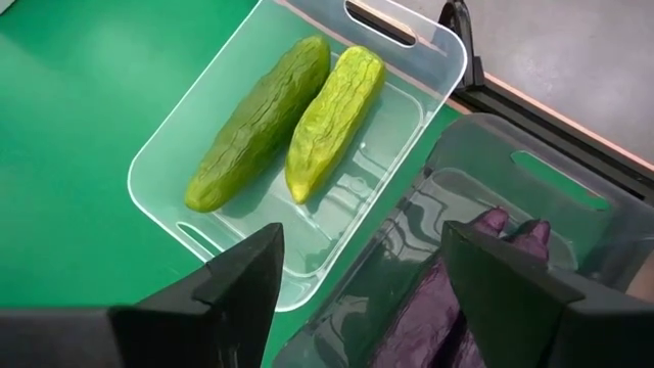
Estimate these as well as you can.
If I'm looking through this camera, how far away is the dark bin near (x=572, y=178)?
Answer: ~17.8 centimetres
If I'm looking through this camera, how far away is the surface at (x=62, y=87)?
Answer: ~32.6 centimetres
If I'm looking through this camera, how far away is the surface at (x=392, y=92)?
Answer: ~27.8 centimetres
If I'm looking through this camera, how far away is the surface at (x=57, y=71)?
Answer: ~33.2 centimetres
